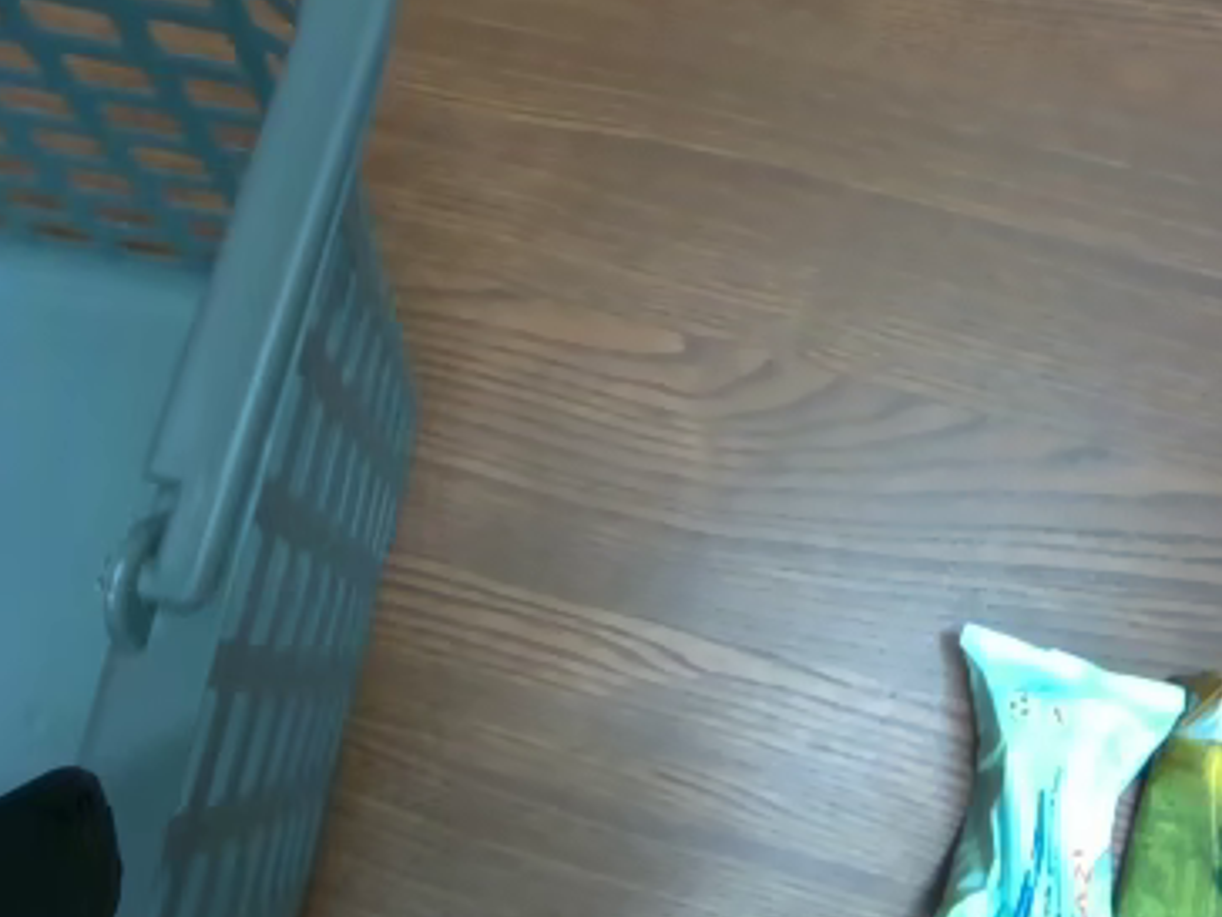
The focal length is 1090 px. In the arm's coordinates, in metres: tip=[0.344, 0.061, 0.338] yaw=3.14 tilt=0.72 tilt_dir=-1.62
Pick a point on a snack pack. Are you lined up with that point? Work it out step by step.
Snack pack: pixel (1079, 717)
Spot straight below the gripper: (629, 764)
Offset right in the image: about 0.172 m
Offset up in the image: about 0.018 m
Image right, in the arm's axes = (cos(yaw), sin(yaw)) = (cos(3.14), sin(3.14)) = (-1.000, 0.002)
Image up, in the arm's axes = (-sin(yaw), cos(yaw)) = (-0.002, -1.000)
Move = offset right * image right + offset up * image up = 0.172 * (-1.000, 0.002) + 0.018 * (-0.002, -1.000) = (-0.172, -0.018) m
New position = tip + move = (0.344, 0.061) + (-0.172, -0.018) = (0.172, 0.043) m
Distance to move = sqrt((-0.172)^2 + (-0.018)^2) = 0.173 m
Lined up (within 0.02 m)? 0.173 >= 0.02, so no
